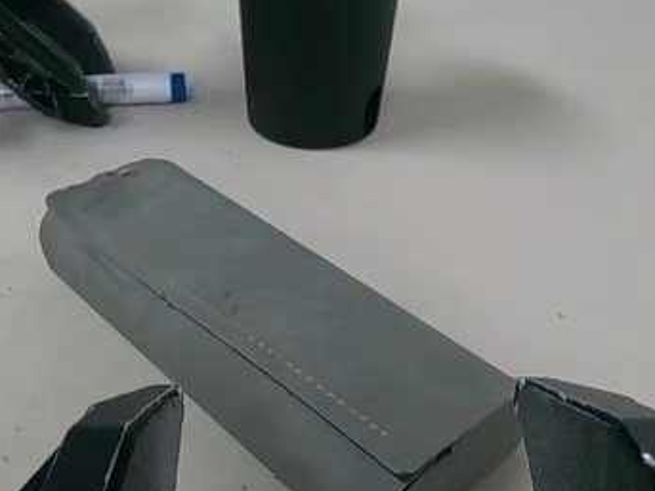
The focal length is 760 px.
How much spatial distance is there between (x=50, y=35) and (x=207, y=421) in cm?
20.9

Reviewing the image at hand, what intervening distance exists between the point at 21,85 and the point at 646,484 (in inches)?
11.89

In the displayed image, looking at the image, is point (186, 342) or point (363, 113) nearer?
point (186, 342)

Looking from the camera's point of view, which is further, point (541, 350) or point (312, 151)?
point (312, 151)

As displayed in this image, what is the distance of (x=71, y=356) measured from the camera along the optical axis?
0.216 m

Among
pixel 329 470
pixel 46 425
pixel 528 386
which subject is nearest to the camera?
pixel 528 386

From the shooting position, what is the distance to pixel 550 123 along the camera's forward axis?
34.4cm

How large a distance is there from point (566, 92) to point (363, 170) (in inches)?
4.76

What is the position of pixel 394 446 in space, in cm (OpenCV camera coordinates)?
(1.4, 4.1, 15.1)

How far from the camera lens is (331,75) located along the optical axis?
292 millimetres

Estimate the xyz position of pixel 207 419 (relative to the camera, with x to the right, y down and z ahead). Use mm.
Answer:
(-31, 45, 191)

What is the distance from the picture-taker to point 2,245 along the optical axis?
25.6 cm

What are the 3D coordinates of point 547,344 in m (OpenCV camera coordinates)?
(0.065, 0.030, 0.228)

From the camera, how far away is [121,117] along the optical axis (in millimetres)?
335

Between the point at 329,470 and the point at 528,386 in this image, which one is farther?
the point at 329,470

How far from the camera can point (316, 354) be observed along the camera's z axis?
175 millimetres

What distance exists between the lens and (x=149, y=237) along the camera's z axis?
0.693 ft

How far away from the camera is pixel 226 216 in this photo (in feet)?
0.730

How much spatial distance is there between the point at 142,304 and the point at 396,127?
0.173 meters

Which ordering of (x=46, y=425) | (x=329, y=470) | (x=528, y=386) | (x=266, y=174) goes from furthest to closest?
1. (x=266, y=174)
2. (x=46, y=425)
3. (x=329, y=470)
4. (x=528, y=386)

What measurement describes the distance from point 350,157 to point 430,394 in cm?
16.4

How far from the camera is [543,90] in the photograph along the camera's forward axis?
0.368 metres
